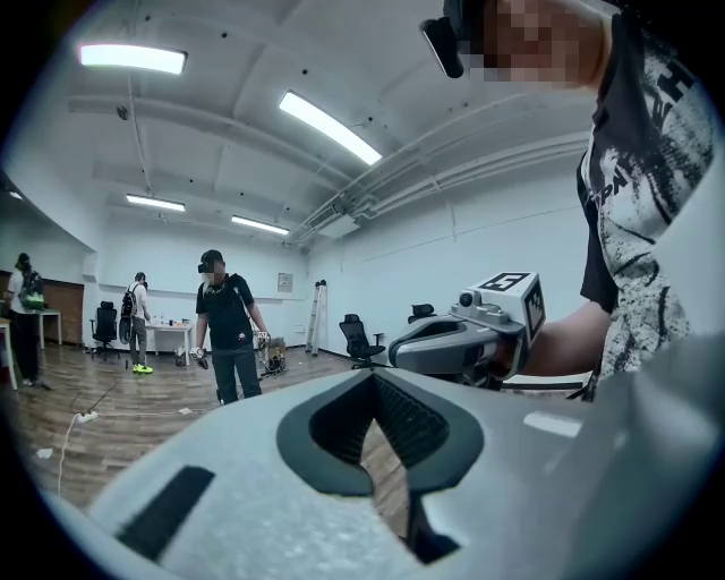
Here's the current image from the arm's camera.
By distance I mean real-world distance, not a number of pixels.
Going straight from the spot at pixel [393, 168] to the spot at pixel [350, 237] covers one hundred ninety centimetres.
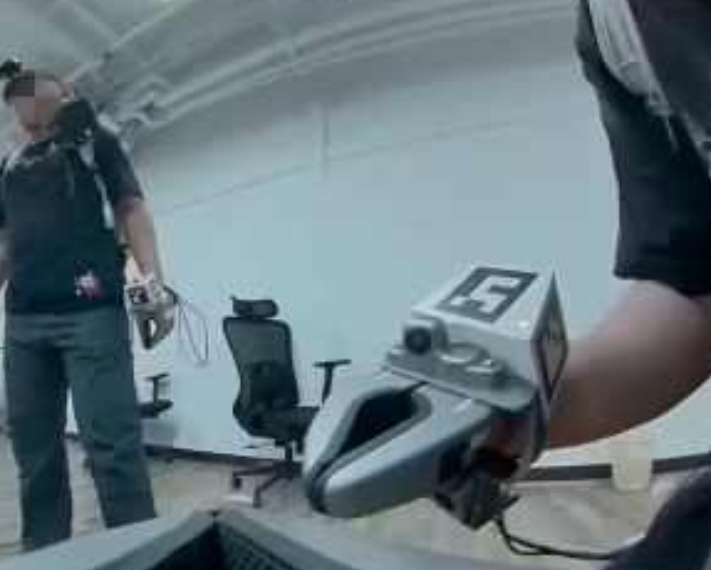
Going straight from the spot at pixel [459, 197] to the spot at pixel [8, 187] covers two hundred forty-four centimetres.
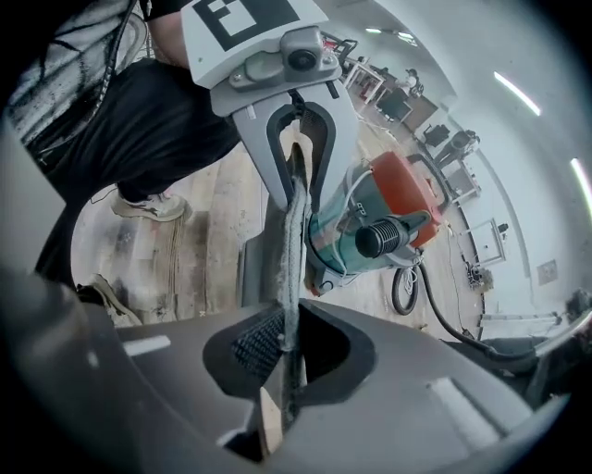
Going straight from the spot at pixel [243, 182] to the spot at pixel [359, 220] covers fifty-four centimetres.
